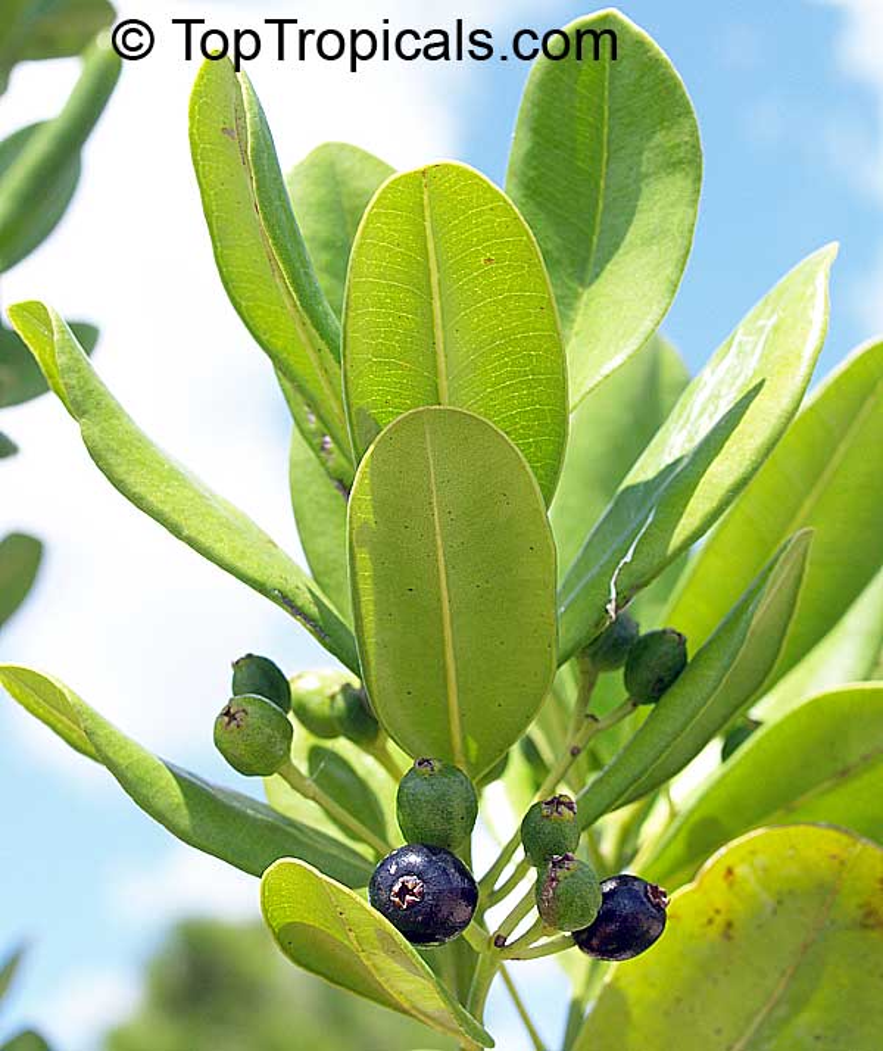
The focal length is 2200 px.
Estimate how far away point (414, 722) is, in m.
0.22
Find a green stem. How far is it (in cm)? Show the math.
Location: (331, 807)
Endpoints: (281, 767), (387, 853)
Span in the image = sqrt((387 - 281)**2 + (853 - 767)**2) = 136 px
Real span ~ 1.4 cm
Distance = focal length * real span / span in the image = 2200 * 1.4 / 136 = 22.6 cm
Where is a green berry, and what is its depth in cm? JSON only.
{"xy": [436, 804], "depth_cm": 21.0}
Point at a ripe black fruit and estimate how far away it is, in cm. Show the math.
Location: (424, 894)
Endpoints: (377, 867), (471, 919)
Span in the image = sqrt((471 - 377)**2 + (919 - 867)**2) = 107 px
Real span ~ 1.0 cm
Distance = focal length * real span / span in the image = 2200 * 1.0 / 107 = 20.6 cm
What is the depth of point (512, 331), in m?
0.22
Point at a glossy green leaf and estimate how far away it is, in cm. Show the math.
Location: (264, 242)
Endpoints: (205, 62), (346, 480)
Span in the image = sqrt((346 - 205)**2 + (480 - 62)**2) = 441 px
Real span ~ 4.6 cm
Distance = focal length * real span / span in the image = 2200 * 4.6 / 441 = 22.9 cm
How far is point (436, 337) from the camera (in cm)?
21.5
